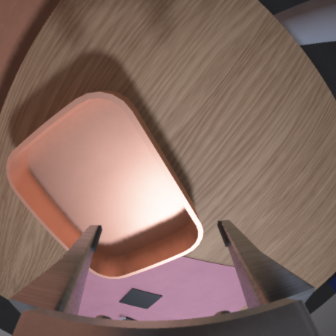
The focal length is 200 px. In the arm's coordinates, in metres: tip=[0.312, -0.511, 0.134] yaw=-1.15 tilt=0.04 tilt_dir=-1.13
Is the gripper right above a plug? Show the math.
Plug: at (126, 318)
Where the gripper would land: (152, 155)
Gap right in the image ≈ -0.078 m
Gap up in the image ≈ -0.393 m
Image right, in the arm's axes = (cos(yaw), sin(yaw)) = (cos(-1.15), sin(-1.15)) = (0.408, -0.913)
Image up, in the arm's axes = (-sin(yaw), cos(yaw)) = (0.913, 0.408)
Move = gap right × image right + gap up × image up = -0.078 × (0.408, -0.913) + (-0.393) × (0.913, 0.408) = (-0.391, -0.089) m
Target = tip + move = (0.312, -0.511) + (-0.391, -0.089) = (-0.079, -0.600) m
Length of the move = √((-0.391)² + (-0.089)²) = 0.401 m
Lined up (within 0.02 m)? 0.401 ≥ 0.02, so no
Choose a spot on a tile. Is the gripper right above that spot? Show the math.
Tile: at (140, 298)
Where the gripper would land: (152, 155)
Gap right in the image ≈ -0.037 m
Gap up in the image ≈ -0.299 m
Image right, in the arm's axes = (cos(yaw), sin(yaw)) = (cos(-1.15), sin(-1.15)) = (0.408, -0.913)
Image up, in the arm's axes = (-sin(yaw), cos(yaw)) = (0.913, 0.408)
Move = gap right × image right + gap up × image up = -0.037 × (0.408, -0.913) + (-0.299) × (0.913, 0.408) = (-0.288, -0.088) m
Target = tip + move = (0.312, -0.511) + (-0.288, -0.088) = (0.024, -0.599) m
Length of the move = √((-0.288)² + (-0.088)²) = 0.301 m
Lined up (within 0.02 m)? 0.301 ≥ 0.02, so no
